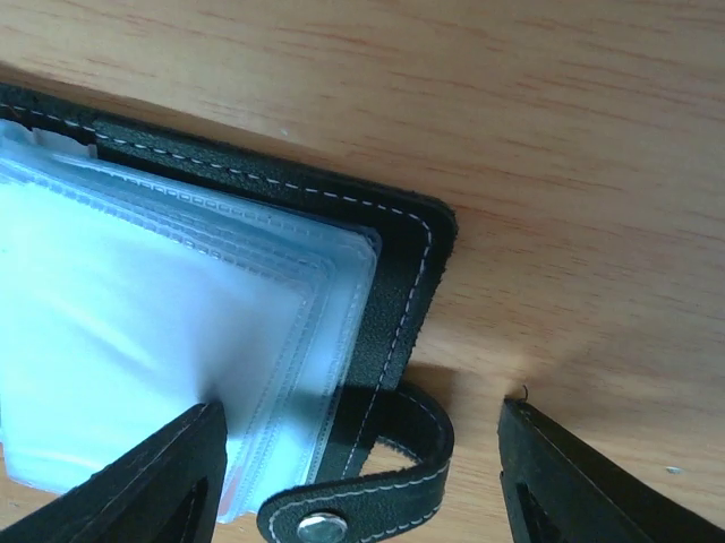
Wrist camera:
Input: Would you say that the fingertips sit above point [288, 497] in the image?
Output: Yes.
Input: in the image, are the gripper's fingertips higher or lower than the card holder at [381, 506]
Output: The gripper's fingertips are higher in the image.
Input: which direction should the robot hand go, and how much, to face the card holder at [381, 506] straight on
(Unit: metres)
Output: Aiming the tool tip at the card holder at [381, 506] without moving forward requires 0.004 meters right and 0.006 meters down.
